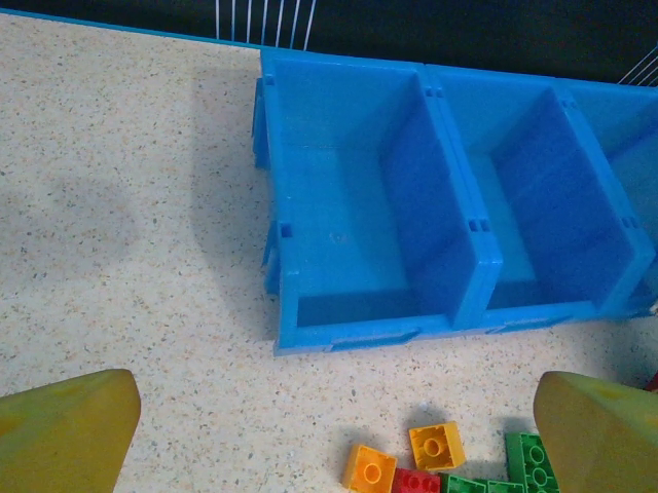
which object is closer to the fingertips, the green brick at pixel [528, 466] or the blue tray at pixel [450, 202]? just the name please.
the blue tray
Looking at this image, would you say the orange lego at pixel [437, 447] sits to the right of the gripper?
yes
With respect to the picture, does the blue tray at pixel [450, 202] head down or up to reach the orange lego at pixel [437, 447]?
down
